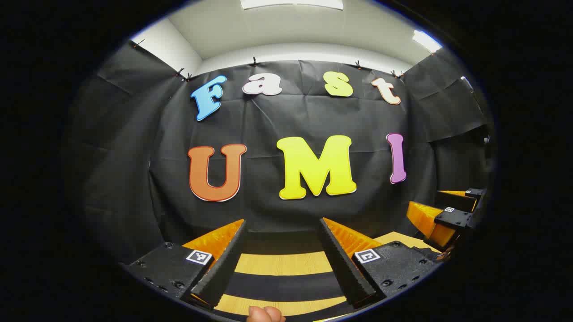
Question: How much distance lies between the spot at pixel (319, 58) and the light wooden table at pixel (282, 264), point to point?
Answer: My estimate is 140 cm.

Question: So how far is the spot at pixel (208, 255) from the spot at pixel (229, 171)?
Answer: It comes to 56 cm.

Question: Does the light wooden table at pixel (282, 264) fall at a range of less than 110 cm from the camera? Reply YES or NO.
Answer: YES

